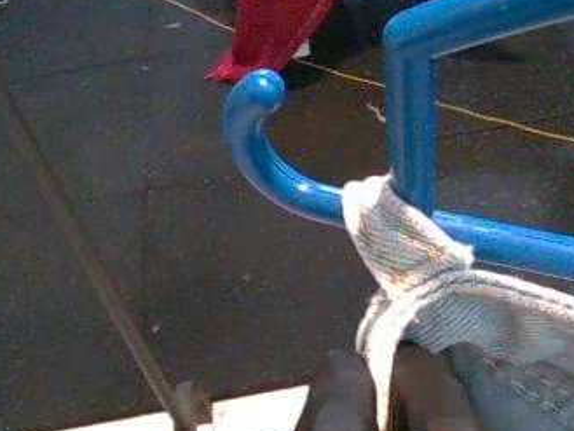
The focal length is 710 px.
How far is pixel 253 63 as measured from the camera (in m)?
1.416

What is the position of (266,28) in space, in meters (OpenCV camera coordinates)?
(-0.036, -0.337, 1.344)

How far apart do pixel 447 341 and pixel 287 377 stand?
88.0 cm

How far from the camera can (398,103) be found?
0.110 meters

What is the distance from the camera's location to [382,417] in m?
0.081

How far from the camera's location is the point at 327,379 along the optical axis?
0.272 ft

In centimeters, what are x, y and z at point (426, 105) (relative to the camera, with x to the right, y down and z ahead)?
(2.2, -1.7, 11.0)

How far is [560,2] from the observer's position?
103 mm

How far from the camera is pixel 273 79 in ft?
0.403

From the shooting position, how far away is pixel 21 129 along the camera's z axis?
0.536 meters

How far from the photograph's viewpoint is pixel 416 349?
0.092m

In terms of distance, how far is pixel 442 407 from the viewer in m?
0.075

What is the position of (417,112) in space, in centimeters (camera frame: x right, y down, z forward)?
(2.0, -1.5, 11.0)
